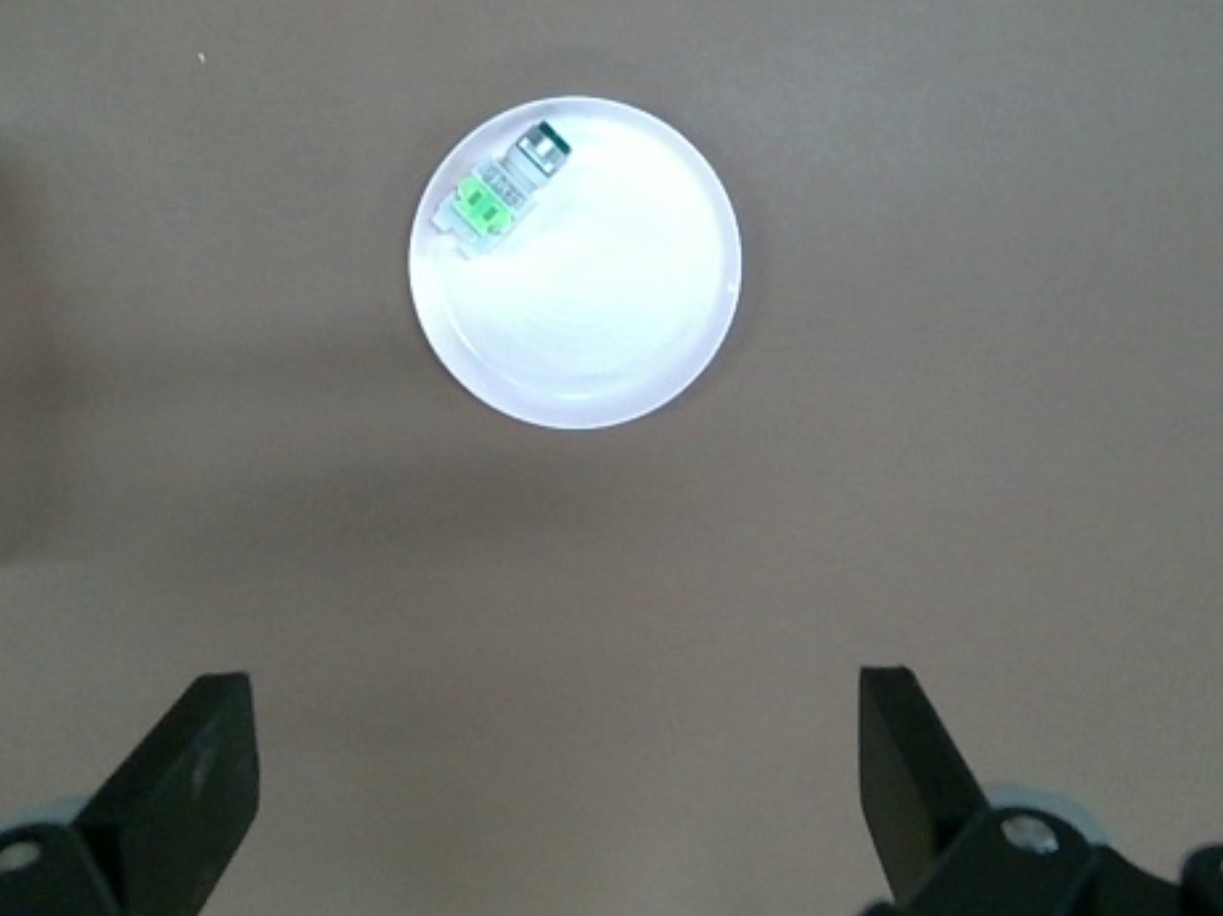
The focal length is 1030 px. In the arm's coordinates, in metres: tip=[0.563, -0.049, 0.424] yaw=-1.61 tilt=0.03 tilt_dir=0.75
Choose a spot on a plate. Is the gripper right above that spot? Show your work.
Plate: at (599, 311)
Going straight down, the gripper lands at: (615, 350)
Offset right in the picture ≈ -0.009 m
Offset up in the picture ≈ 0.023 m
Picture right, in the arm's axes = (cos(yaw), sin(yaw)) = (cos(-1.61), sin(-1.61)) = (-0.039, -0.999)
Picture up, in the arm's axes = (-sin(yaw), cos(yaw)) = (0.999, -0.039)
Move = offset right * picture right + offset up * picture up = -0.009 * (-0.039, -0.999) + 0.023 * (0.999, -0.039) = (0.023, 0.008) m
Target = tip + move = (0.563, -0.049) + (0.023, 0.008) = (0.586, -0.041) m
Length of the move = sqrt(0.023^2 + 0.008^2) = 0.024 m
Lined up (within 0.02 m)? 0.024 >= 0.02, so no
